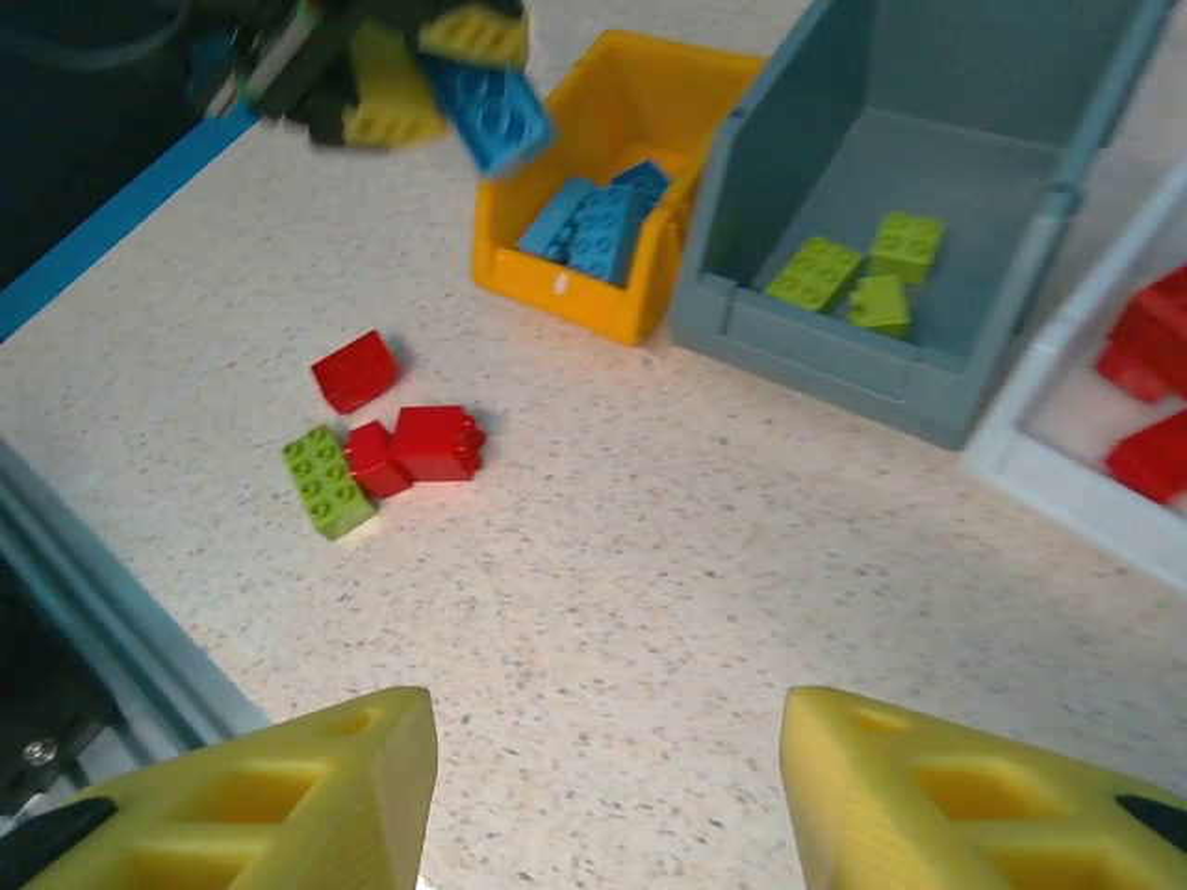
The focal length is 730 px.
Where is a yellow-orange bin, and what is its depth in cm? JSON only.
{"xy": [640, 97], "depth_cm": 47.5}
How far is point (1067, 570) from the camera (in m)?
0.324
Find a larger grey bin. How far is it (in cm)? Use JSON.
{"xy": [967, 112], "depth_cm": 44.7}
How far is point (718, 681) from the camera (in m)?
0.333
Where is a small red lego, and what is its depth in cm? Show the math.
Pixel: (360, 371)
Edges: (323, 393), (390, 354)
Size in the image = √((390 − 323)² + (393 − 354)²) = 78 px
Physical size ≈ 4.7 cm
Distance from the camera = focal length × physical size / size in the image = 730 × 4.7 / 78 = 44.0 cm
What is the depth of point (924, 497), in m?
0.354
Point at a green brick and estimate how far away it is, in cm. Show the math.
Pixel: (336, 501)
Edges: (300, 498), (348, 470)
Size in the image = √((348 − 300)² + (498 − 470)²) = 56 px
Physical size ≈ 3.0 cm
Distance from the camera = focal length × physical size / size in the image = 730 × 3.0 / 56 = 39.1 cm
